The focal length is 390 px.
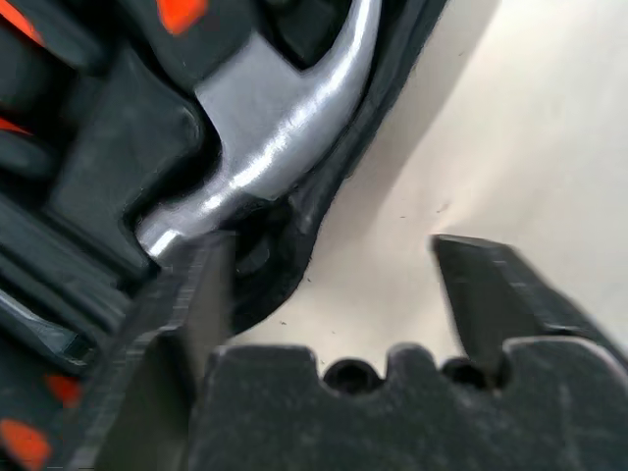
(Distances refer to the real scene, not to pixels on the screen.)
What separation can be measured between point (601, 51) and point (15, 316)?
0.177 metres

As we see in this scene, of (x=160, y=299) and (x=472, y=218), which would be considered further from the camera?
(x=472, y=218)

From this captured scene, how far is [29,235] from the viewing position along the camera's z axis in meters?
0.107

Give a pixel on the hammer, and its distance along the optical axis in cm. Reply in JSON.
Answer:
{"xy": [284, 137], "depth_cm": 9.3}

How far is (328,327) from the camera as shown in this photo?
122 millimetres

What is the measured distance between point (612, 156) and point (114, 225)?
136mm

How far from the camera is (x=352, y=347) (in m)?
0.121

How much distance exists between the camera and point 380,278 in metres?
0.118

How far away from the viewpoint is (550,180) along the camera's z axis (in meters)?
0.108

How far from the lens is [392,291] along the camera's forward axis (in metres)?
0.118

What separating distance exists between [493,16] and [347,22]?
4.6 centimetres

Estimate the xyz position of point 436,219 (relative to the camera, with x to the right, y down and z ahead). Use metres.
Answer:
(0.037, -0.004, 0.114)

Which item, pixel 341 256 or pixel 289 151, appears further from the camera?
pixel 341 256

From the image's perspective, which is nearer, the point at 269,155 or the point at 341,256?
the point at 269,155

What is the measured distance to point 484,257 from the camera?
83 millimetres

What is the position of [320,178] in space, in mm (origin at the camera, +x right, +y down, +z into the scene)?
(3, -14, 100)

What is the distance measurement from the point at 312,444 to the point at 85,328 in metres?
0.090

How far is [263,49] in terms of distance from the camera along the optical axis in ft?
0.299
